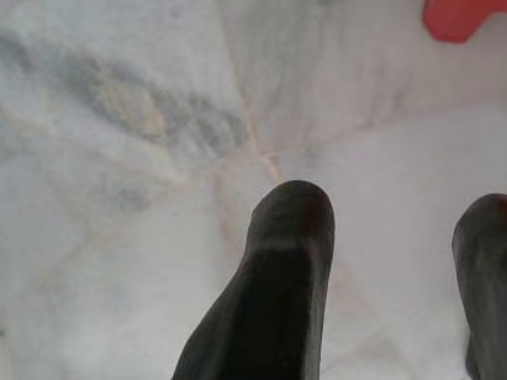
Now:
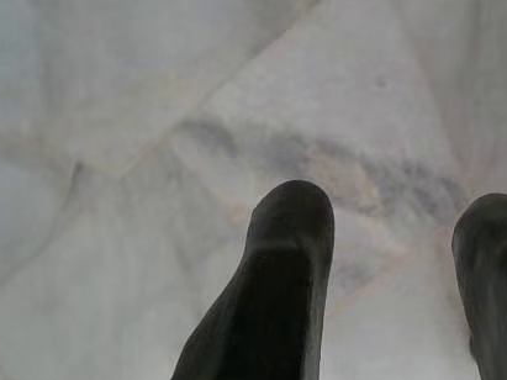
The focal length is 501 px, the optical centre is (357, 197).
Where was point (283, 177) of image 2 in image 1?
[74, 98]
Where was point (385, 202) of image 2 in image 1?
[169, 132]
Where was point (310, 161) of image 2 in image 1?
[101, 84]
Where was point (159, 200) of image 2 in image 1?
out of view
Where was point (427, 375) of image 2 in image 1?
[195, 305]
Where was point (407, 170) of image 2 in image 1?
[193, 102]
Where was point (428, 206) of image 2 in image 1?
[210, 138]
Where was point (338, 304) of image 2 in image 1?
[115, 227]
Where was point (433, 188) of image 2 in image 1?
[216, 121]
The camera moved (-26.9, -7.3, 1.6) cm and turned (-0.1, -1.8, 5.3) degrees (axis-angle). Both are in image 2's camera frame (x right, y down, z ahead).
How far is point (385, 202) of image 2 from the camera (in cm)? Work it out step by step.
In image 1: (169, 132)
Lens distortion: small
Without the rotation = (169, 132) rotated by (0.1, 1.8, -5.3) degrees = (182, 149)
Disparity in x = 182 - 385 = -203 px
Pixels from centre = 182 - 357 = -175 px
Depth = (focal length * move right - pixels from centre * move ahead) / disparity = (501 * (-26.9) - (-175) * 1.6) / (-203) = (-13476.9 - (-280)) / (-203) = -13196.9 / (-203) = 65.0 cm
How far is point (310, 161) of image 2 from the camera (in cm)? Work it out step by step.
In image 1: (101, 84)
Lens distortion: small
Without the rotation = (101, 84) rotated by (0.1, 1.8, -5.3) degrees = (111, 108)
Disparity in x = 111 - 310 = -199 px
Pixels from centre = 111 - 357 = -246 px
Depth = (focal length * move right - pixels from centre * move ahead) / disparity = (501 * (-26.9) - (-246) * 1.6) / (-199) = (-13476.9 - (-393.6)) / (-199) = -13083.3 / (-199) = 65.7 cm
